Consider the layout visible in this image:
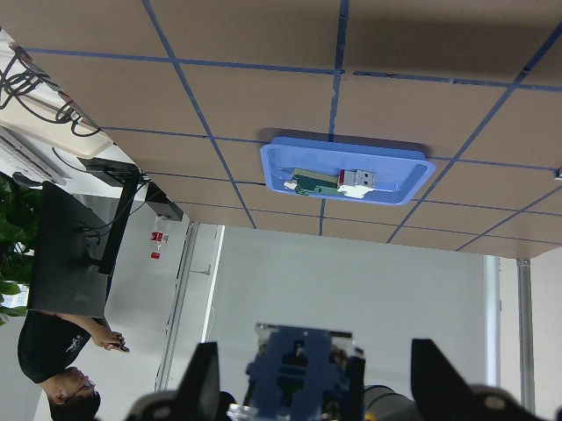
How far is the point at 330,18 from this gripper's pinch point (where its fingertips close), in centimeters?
43.0

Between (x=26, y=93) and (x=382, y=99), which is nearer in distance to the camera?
(x=382, y=99)

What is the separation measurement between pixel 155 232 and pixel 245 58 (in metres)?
1.10

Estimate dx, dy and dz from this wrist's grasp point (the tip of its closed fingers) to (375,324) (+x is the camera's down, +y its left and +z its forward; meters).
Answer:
(0.552, -0.481, 2.016)

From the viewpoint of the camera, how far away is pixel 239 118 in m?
0.73

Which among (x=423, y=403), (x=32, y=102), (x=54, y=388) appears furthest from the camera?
(x=54, y=388)

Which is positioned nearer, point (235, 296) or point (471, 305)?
point (471, 305)

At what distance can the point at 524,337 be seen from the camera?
4.847 ft

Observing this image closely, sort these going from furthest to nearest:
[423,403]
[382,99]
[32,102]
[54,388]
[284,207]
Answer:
[54,388] > [284,207] > [32,102] > [382,99] > [423,403]

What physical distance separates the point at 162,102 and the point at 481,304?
1985 mm

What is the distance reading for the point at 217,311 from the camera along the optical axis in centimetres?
236.4

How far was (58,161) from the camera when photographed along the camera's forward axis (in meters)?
1.30

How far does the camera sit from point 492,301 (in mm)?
2100

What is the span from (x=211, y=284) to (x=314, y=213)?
1397mm

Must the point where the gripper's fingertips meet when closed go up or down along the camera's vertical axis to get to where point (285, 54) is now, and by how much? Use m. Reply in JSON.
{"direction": "up", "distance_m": 0.269}

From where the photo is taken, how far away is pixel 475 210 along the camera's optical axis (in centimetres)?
102.9

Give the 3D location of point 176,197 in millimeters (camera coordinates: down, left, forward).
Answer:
(-39, 326, 1246)

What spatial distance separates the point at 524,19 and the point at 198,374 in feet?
1.66

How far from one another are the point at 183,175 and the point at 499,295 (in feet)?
5.91

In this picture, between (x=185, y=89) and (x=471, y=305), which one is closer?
(x=185, y=89)

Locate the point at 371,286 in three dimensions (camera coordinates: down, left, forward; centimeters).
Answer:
(41.4, -48.5, 222.7)

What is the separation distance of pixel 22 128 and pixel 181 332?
2.691 feet

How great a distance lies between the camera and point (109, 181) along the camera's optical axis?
4.408ft

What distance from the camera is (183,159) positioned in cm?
94.7

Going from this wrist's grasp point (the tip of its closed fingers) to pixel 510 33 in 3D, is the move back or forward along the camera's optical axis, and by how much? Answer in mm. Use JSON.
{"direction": "forward", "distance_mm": 307}

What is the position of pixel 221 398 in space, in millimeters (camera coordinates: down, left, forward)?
(151, 49, 327)

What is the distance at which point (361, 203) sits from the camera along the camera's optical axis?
1077mm
